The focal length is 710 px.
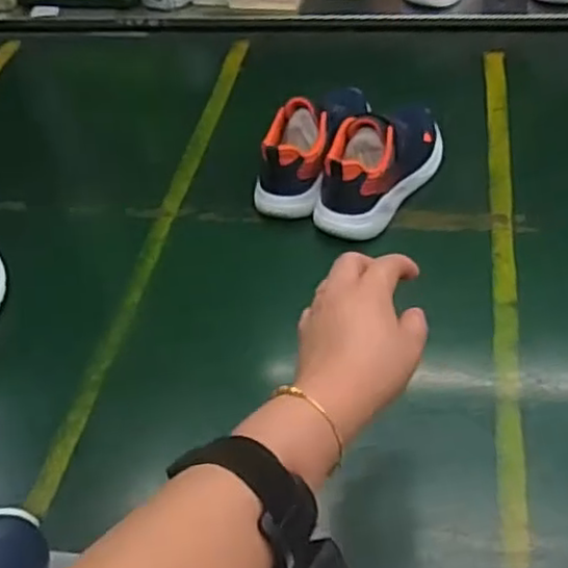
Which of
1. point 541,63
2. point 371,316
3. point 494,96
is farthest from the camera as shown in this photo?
point 541,63

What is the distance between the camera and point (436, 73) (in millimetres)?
1059

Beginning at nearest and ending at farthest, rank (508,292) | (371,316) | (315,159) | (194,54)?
(371,316)
(508,292)
(315,159)
(194,54)

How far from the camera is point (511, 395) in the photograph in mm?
565

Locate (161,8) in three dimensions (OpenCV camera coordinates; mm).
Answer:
(-175, -397, 1042)

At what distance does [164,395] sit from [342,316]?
37.6 centimetres

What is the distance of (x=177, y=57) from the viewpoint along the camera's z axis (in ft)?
3.71

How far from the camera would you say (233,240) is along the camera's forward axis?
75.7 cm

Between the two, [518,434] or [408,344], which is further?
[518,434]

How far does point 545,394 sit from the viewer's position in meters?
0.57

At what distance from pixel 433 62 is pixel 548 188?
268mm

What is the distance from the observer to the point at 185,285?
2.446 ft

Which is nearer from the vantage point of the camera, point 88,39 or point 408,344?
point 408,344

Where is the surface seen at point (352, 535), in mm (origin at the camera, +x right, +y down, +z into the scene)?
(65, 236, 668)

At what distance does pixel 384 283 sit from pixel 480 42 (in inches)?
30.25

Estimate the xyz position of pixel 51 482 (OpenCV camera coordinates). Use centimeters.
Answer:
(-17.9, 15.4, 57.1)

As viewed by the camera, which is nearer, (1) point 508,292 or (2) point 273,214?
(1) point 508,292

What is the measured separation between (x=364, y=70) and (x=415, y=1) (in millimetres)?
157

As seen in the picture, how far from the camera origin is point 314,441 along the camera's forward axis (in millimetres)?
346

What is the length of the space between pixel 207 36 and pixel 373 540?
2.621 feet

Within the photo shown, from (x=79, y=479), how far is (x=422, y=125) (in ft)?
1.64

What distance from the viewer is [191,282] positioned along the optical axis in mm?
747

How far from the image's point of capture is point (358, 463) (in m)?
0.68
